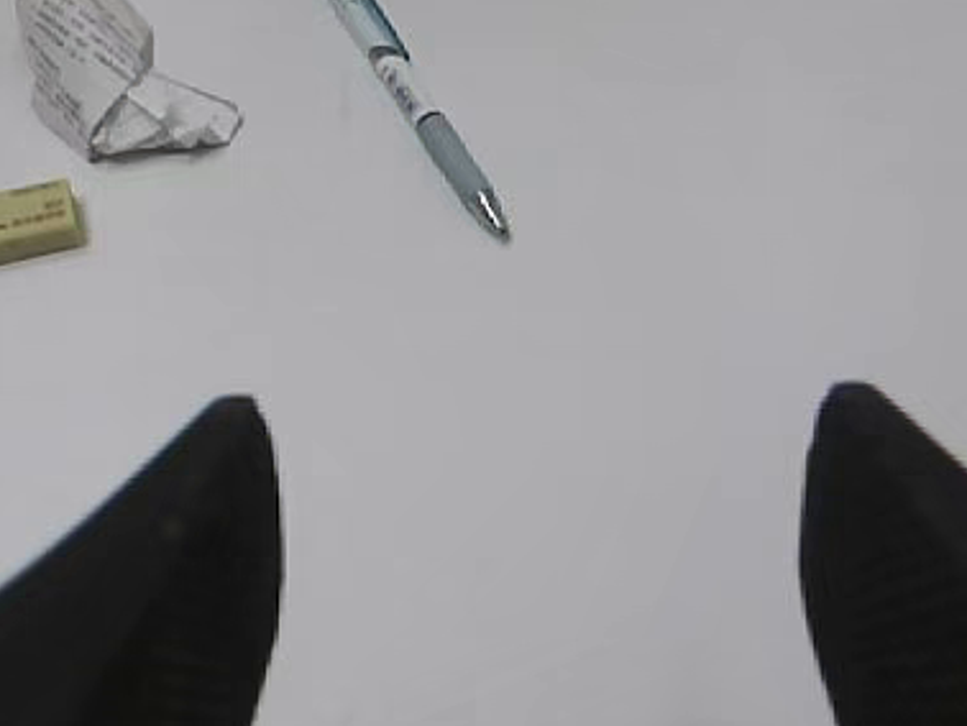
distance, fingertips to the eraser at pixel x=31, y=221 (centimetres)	32.6
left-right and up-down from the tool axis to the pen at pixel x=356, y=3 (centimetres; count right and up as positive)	(-6.7, -4.9)
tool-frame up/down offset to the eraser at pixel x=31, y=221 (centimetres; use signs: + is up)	-9.1
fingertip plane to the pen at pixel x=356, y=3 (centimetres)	37.3
